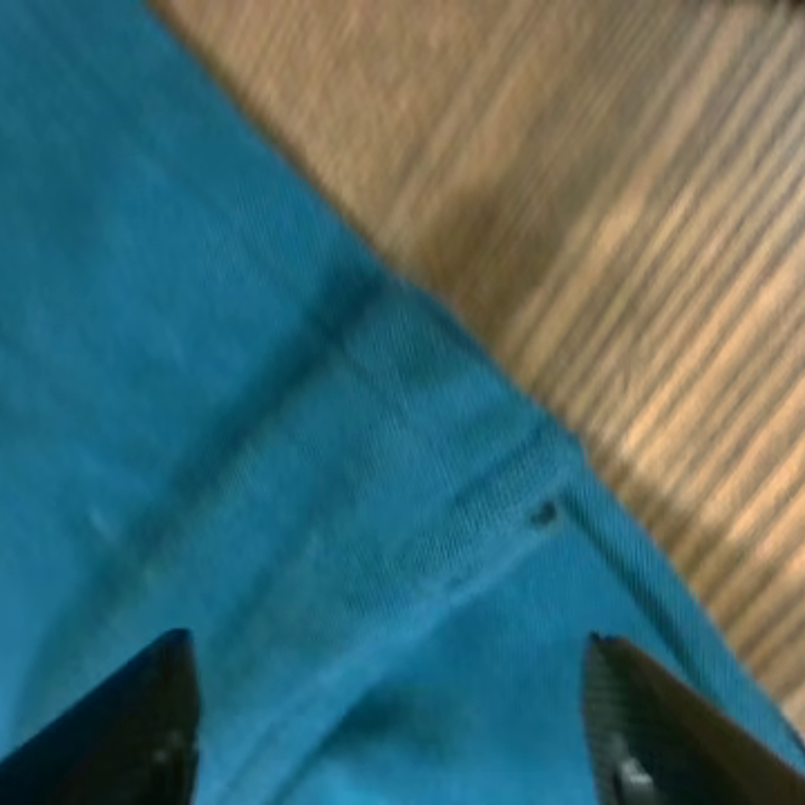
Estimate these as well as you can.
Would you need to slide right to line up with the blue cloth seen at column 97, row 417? Nope.
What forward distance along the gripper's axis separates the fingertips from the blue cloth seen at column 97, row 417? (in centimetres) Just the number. 8.4
